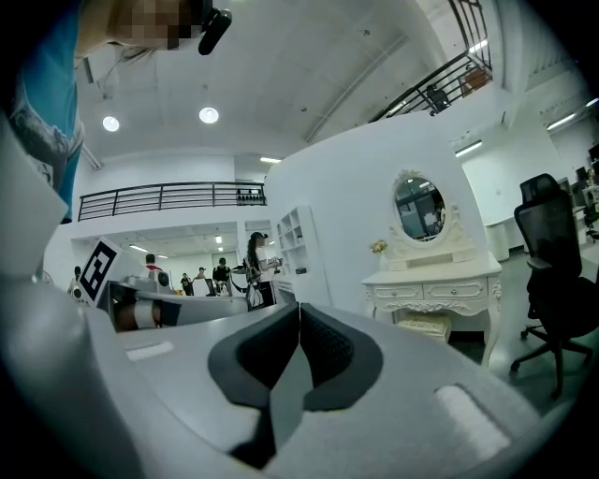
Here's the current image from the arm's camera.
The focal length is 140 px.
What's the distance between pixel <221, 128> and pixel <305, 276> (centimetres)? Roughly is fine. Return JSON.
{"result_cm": 512}

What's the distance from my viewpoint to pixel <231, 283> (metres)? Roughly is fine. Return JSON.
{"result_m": 2.66}

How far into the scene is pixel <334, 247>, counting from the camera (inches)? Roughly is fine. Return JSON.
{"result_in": 75}

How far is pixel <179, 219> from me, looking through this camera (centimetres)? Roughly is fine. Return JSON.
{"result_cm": 291}

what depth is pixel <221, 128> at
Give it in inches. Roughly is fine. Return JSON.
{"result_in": 142}

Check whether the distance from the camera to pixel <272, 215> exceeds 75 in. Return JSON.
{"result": true}

